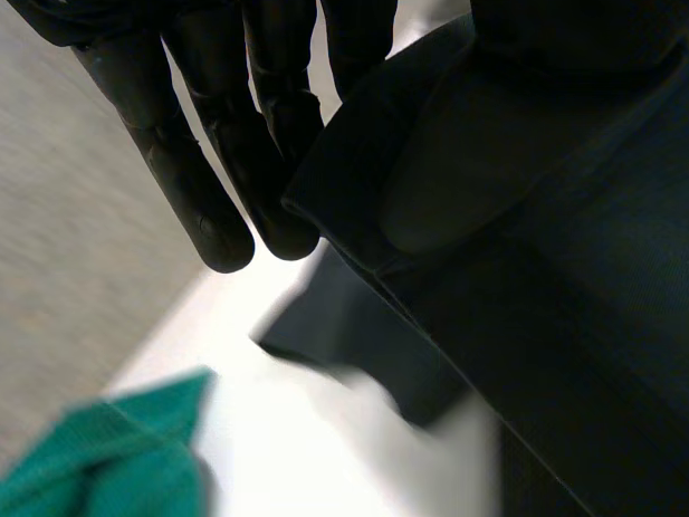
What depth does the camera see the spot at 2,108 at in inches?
23
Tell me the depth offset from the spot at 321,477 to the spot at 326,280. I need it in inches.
6
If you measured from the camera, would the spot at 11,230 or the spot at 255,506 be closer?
spot at 255,506
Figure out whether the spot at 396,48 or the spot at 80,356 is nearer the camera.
spot at 80,356
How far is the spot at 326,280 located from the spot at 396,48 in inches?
25
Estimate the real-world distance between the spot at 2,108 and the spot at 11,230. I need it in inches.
6
